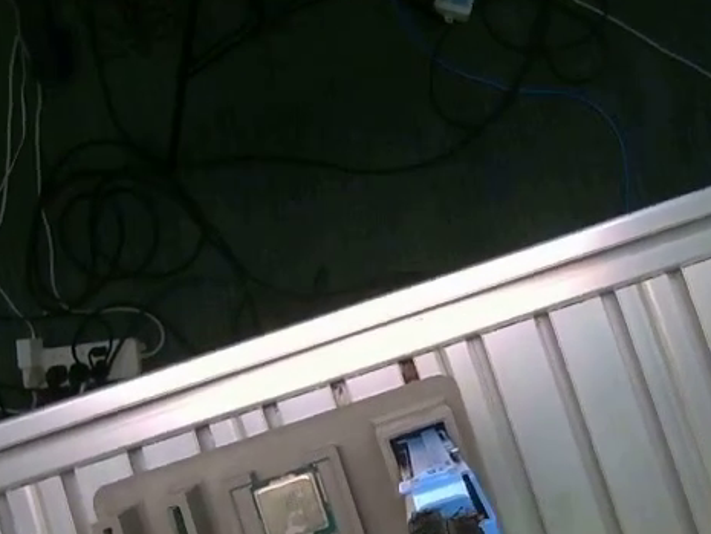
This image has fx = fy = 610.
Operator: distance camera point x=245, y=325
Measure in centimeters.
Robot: roughly 116.2 cm
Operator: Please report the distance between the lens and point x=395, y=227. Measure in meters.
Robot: roughly 1.165 m
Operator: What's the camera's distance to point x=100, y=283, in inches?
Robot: roughly 47.0 in
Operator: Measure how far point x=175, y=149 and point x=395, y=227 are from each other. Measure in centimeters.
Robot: roughly 45.3 cm
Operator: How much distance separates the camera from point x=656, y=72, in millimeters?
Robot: roughly 1178 mm
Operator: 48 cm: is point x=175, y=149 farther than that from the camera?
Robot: yes
